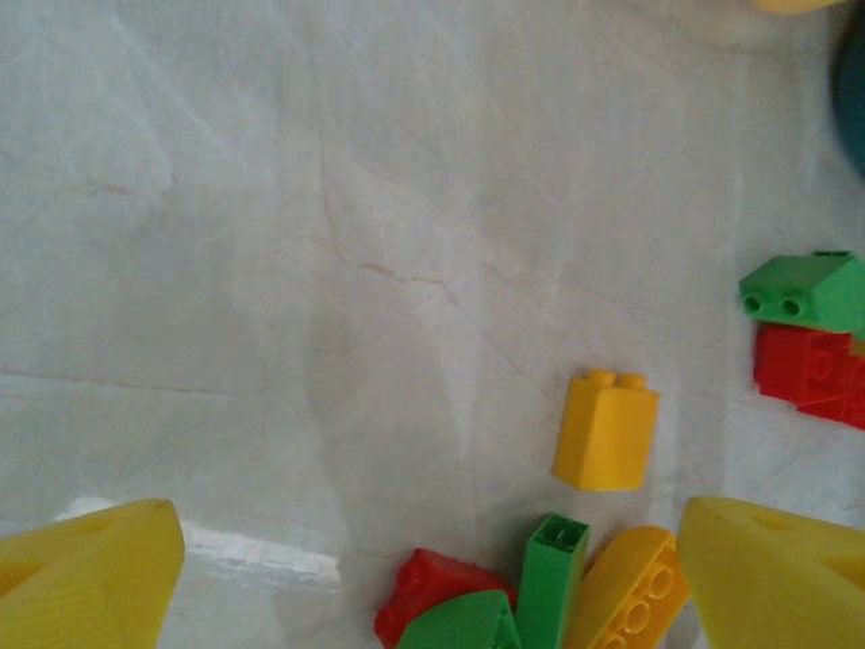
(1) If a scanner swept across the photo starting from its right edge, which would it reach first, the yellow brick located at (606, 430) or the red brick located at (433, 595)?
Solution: the yellow brick
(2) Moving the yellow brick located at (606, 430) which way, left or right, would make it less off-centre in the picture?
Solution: left
